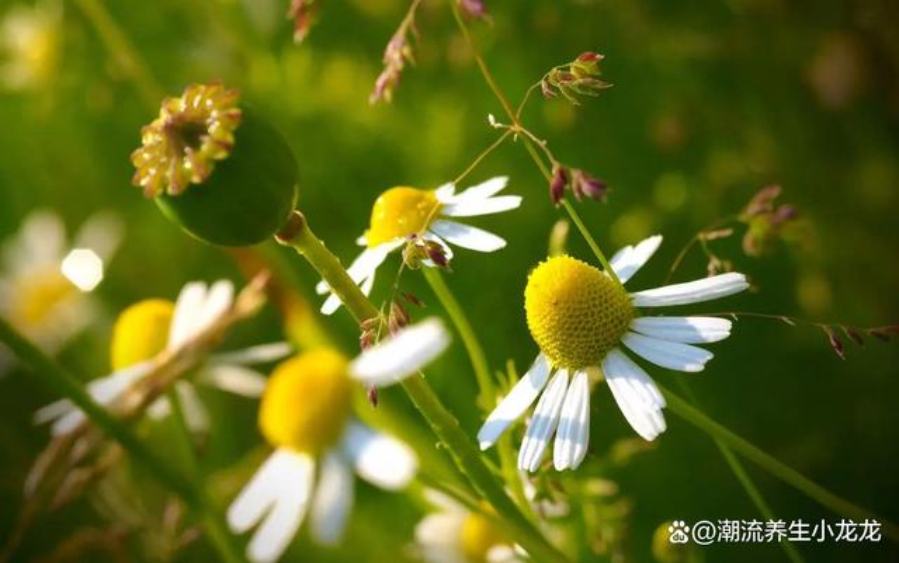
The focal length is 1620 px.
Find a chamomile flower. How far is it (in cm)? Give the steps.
Position in the image: (599, 348)
Edge pixels: (481, 447), (736, 273)
Size in the image = sqrt((736 - 481)**2 + (447 - 273)**2) = 309 px
Real size ~ 2.4 cm
Depth = focal length * real size / size in the image = 1620 * 2.4 / 309 = 12.6 cm
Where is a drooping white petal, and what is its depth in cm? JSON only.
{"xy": [691, 291], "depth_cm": 12.5}
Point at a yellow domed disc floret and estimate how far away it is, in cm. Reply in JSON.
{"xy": [575, 312], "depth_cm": 12.4}
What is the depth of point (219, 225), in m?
0.112
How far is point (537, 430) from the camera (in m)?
0.120
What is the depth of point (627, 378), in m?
0.122
